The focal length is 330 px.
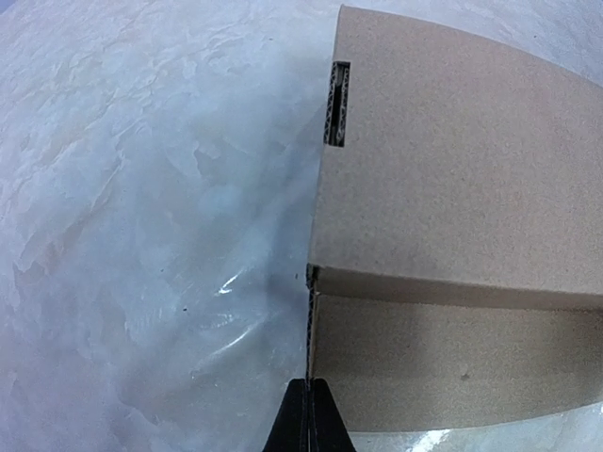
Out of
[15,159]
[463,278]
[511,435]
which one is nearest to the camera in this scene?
[463,278]

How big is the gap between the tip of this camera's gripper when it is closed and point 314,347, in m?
0.02

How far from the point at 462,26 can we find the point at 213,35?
16.0 centimetres

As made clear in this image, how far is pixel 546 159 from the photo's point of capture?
8.4cm

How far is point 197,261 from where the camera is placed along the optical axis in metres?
0.12

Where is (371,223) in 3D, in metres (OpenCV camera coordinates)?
(0.016, -0.001, 0.077)

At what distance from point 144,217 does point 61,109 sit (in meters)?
0.10

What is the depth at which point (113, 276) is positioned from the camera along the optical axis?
0.398 ft

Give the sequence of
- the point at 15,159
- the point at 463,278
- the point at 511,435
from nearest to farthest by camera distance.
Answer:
the point at 463,278
the point at 511,435
the point at 15,159

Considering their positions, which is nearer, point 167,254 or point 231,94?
point 167,254

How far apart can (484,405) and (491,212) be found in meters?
0.08

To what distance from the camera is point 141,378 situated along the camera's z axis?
0.11 meters

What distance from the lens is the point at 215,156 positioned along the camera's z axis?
0.14 meters

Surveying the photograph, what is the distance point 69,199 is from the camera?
13.2cm

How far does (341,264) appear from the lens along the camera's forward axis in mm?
74

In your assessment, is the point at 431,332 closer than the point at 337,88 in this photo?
No

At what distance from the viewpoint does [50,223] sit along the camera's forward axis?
0.418ft

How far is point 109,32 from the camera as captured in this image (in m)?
0.17

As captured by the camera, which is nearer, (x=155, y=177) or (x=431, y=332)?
(x=431, y=332)

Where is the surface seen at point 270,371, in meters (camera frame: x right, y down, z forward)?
(-0.011, 0.052, 0.112)

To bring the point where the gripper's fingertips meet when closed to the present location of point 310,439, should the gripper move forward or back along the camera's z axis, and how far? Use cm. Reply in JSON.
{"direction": "back", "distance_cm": 2.5}

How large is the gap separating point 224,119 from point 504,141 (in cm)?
11.6

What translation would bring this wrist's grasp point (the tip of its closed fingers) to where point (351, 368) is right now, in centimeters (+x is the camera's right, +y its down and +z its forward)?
(1.6, 0.0, 1.7)

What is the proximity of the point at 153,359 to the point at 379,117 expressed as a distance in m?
0.12

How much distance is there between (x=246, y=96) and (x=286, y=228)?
0.07 meters

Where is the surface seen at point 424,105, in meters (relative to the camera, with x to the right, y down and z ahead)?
(0.035, -0.035, 0.087)

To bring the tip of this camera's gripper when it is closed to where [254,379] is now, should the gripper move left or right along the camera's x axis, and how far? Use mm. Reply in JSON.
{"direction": "left", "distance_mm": 18}
